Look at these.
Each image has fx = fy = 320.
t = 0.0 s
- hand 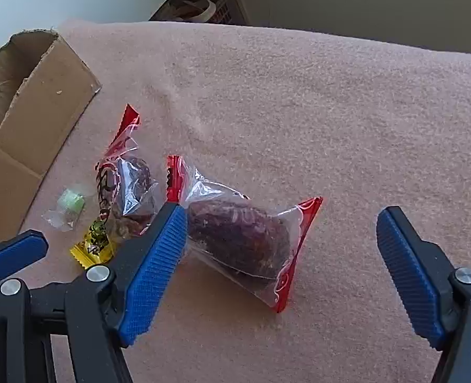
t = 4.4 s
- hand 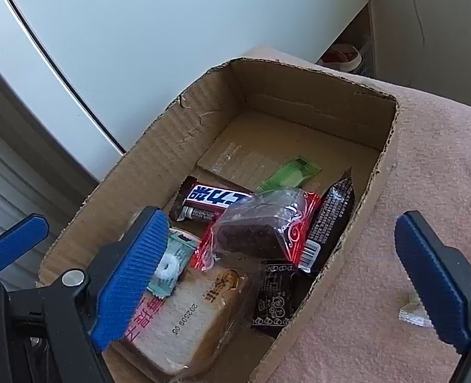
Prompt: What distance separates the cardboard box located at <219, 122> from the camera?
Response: 30.0 centimeters

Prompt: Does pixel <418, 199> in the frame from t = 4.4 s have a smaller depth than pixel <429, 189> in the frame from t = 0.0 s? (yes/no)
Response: no

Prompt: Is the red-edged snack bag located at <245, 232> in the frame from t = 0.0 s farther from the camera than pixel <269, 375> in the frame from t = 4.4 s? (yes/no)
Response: no

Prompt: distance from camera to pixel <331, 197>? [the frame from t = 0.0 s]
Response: 15.4 centimeters

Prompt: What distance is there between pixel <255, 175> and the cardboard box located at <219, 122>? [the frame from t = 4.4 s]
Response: 6.8 centimeters

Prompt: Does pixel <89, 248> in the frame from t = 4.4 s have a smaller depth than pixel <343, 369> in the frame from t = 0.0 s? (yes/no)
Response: no

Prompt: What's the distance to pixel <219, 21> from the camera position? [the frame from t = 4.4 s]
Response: 33.6 centimeters

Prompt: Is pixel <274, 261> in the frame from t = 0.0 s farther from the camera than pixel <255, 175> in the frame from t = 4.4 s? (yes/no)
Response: no

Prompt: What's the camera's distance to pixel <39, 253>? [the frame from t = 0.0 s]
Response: 16.2 centimeters

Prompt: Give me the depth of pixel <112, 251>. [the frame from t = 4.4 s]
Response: 9.3 centimeters

